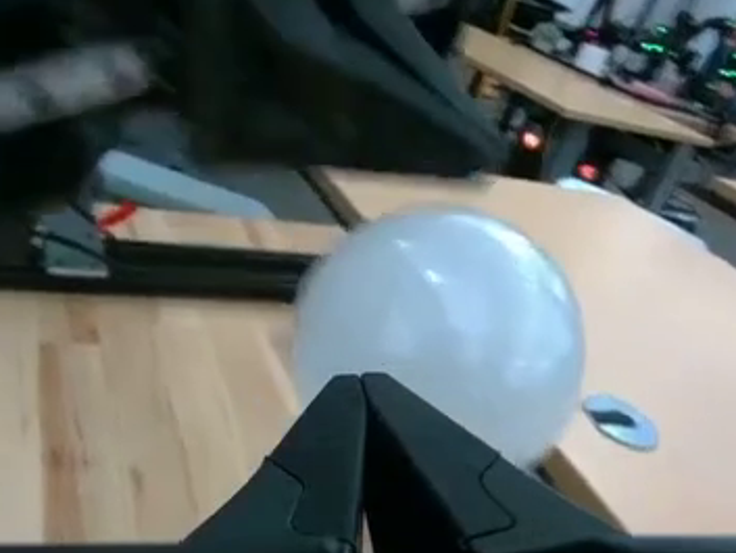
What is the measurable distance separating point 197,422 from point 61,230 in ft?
0.739

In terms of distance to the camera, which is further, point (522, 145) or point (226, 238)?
point (522, 145)

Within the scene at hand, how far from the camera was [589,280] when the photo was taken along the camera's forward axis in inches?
38.23

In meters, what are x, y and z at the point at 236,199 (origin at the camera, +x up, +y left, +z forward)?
(0.096, 0.164, 0.837)

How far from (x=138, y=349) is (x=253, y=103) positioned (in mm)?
400

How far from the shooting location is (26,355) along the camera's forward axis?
482mm

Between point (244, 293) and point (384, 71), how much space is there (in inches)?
19.69

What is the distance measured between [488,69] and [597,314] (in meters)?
2.140

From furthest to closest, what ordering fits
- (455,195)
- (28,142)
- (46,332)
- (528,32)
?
1. (528,32)
2. (455,195)
3. (46,332)
4. (28,142)

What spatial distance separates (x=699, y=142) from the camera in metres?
2.742

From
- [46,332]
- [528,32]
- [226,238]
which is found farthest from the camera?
[528,32]

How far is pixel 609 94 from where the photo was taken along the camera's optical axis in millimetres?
3027

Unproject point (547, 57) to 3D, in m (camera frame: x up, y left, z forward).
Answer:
(1.117, -0.907, 3.564)

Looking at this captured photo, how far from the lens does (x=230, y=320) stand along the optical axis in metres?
0.608

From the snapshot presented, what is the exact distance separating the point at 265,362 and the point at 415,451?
504 millimetres

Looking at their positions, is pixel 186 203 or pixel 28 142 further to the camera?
pixel 186 203

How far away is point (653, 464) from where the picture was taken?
0.612 m

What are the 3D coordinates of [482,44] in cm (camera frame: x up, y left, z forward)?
(111.8, -54.6, 335.1)

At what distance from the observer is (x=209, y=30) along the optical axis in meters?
0.165

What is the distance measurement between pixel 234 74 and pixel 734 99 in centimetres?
374.1

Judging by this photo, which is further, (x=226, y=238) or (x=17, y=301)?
(x=226, y=238)

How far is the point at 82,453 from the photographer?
1.387 feet

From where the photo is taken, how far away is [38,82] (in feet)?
0.495
